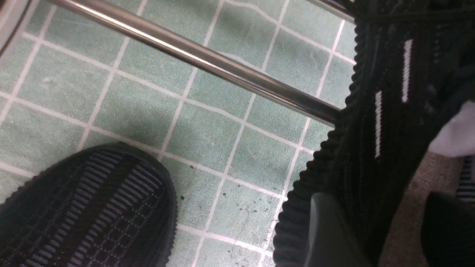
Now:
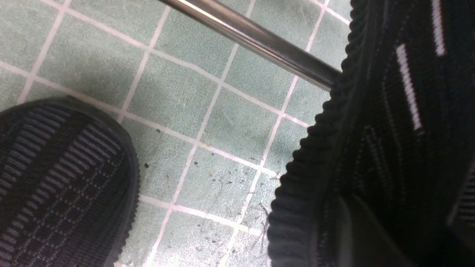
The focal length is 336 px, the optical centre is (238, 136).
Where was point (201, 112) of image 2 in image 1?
[227, 149]
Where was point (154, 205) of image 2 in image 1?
[189, 232]
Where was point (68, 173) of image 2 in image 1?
[120, 206]
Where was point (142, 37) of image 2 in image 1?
[177, 89]
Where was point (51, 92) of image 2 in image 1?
[104, 139]
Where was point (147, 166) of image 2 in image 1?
[182, 198]
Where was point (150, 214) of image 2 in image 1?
[186, 241]
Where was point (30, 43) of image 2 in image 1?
[88, 99]
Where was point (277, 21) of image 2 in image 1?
[290, 67]
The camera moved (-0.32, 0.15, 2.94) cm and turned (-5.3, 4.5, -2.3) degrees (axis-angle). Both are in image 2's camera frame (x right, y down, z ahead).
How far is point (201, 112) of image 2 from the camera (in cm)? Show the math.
Same point in image 1: (227, 149)
Lens distortion: small
With the camera's turn undone = (227, 149) rotated by (5.3, -4.5, 2.3) degrees = (201, 117)
Shift in y = 117 − 112 = 5 px, too small to triangulate
Depth ≈ 20.9 cm
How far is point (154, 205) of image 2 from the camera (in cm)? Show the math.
Same point in image 1: (189, 232)
Lens distortion: small
With the camera's turn undone = (189, 232) rotated by (5.3, -4.5, 2.3) degrees = (160, 198)
Shift in y = 198 − 205 = -7 px, too small to triangulate
Depth ≈ 20.2 cm
